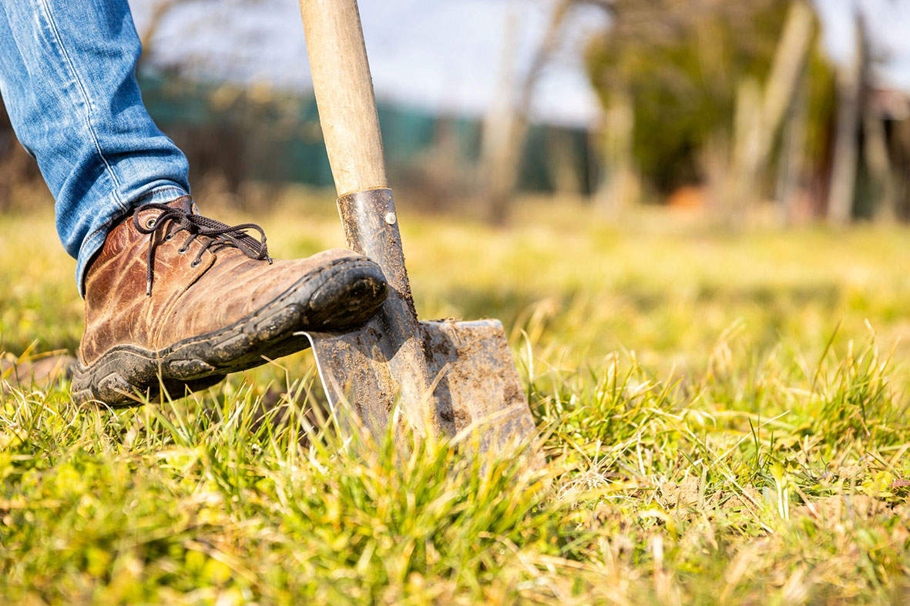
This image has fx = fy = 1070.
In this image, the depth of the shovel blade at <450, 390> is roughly 959 mm.
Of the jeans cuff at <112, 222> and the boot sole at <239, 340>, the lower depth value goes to the boot sole.
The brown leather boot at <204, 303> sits 892 mm from the camera.
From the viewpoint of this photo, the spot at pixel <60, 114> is 962 mm away.
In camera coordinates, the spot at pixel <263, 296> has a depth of 847 mm.
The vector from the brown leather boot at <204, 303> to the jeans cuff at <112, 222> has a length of 156 mm.
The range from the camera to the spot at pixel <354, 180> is 946 mm.
